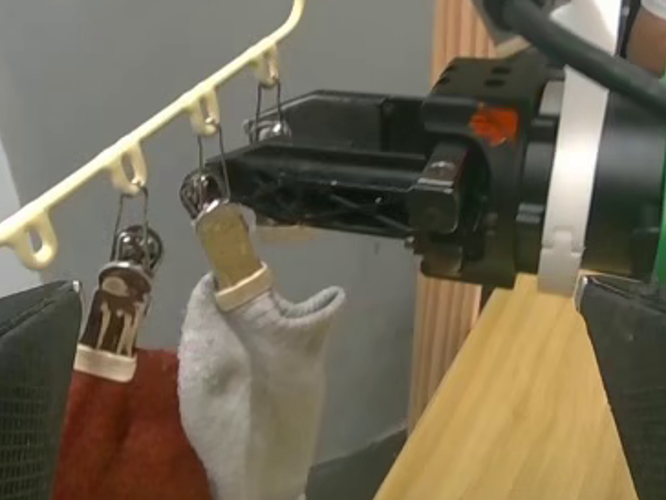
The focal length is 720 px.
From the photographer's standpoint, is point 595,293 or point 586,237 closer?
point 595,293

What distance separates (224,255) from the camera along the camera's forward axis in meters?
0.200

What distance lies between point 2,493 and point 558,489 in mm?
380

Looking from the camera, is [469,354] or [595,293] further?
[469,354]

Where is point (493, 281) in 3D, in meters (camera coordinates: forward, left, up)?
(0.199, -0.043, -0.008)

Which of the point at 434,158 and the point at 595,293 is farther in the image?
the point at 434,158

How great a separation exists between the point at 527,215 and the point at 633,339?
3.69 inches

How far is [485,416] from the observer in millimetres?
445

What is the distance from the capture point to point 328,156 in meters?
0.190

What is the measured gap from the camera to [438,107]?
0.185 m

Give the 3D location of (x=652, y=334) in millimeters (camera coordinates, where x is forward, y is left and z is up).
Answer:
(89, -38, -10)

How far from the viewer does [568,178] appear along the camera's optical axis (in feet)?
0.584

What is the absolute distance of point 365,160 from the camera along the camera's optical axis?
0.187 m

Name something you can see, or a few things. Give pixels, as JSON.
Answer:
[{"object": "grey sock", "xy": [257, 414]}]

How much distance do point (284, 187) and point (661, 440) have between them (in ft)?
0.409

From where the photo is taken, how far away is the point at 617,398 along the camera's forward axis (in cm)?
10.0

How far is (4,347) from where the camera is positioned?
0.239ft

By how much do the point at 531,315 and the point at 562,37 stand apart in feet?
1.369
